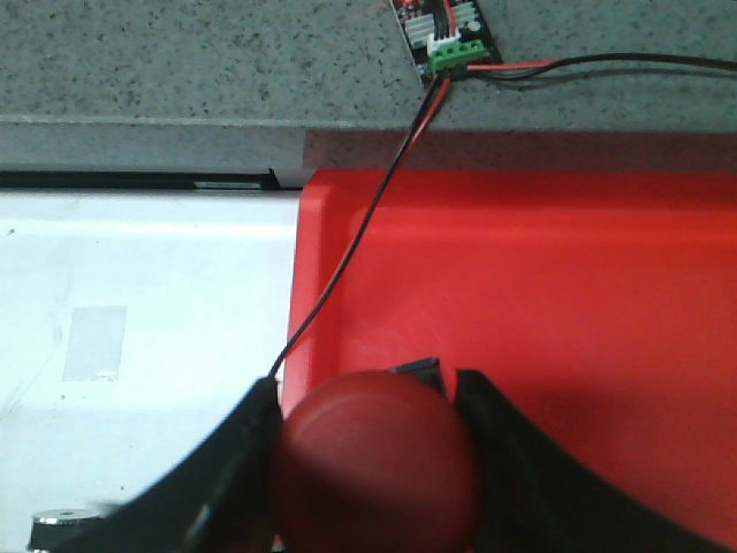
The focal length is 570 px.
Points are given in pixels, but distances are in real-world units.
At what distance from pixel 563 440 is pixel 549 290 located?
77 mm

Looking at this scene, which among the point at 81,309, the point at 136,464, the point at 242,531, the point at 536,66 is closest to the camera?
the point at 242,531

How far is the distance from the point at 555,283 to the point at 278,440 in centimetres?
24.1

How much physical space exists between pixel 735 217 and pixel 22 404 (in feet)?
1.285

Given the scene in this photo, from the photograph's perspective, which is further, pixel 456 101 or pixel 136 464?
pixel 136 464

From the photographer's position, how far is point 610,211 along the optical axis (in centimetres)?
30.8

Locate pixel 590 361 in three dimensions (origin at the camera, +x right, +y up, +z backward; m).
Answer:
(0.117, -0.051, -0.296)

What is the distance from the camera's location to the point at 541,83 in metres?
0.238

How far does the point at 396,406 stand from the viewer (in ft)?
0.309

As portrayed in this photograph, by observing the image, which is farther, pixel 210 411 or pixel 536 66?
pixel 210 411

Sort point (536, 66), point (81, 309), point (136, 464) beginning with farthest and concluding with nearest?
point (81, 309) → point (136, 464) → point (536, 66)

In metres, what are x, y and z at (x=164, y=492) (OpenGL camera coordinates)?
(-0.026, -0.030, -0.074)

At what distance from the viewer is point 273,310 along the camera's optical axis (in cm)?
31.4

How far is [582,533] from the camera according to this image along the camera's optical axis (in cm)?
6.2

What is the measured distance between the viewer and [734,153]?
0.806 feet

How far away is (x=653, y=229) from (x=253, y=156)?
0.708 feet

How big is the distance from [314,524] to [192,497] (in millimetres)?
23

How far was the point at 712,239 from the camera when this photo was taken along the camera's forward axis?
309mm

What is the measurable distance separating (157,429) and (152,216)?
0.399ft

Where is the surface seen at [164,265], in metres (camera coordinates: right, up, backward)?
(-0.115, -0.001, -0.326)

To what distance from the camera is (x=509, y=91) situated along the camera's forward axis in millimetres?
238

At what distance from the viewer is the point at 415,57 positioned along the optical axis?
24.1 cm

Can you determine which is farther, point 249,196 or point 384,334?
point 249,196
